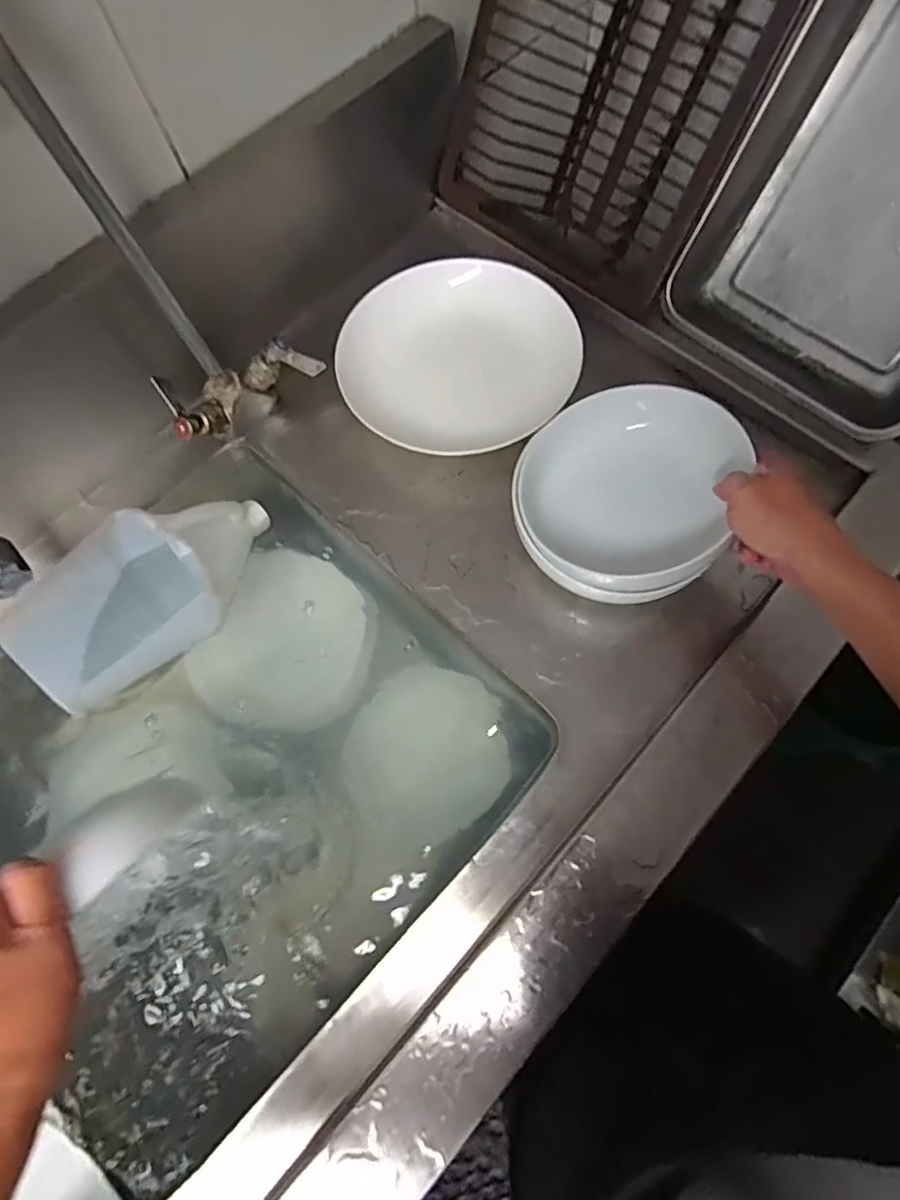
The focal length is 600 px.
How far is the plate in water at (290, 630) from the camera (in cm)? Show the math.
Opposite edges: (333, 564), (228, 722)
Physical size: about 22.7 cm
Size in the image = sqrt((333 - 228)^2 + (722 - 564)^2) = 190 px
Depth = focal length * physical size / size in the image = 600 * 22.7 / 190 = 71.7 cm
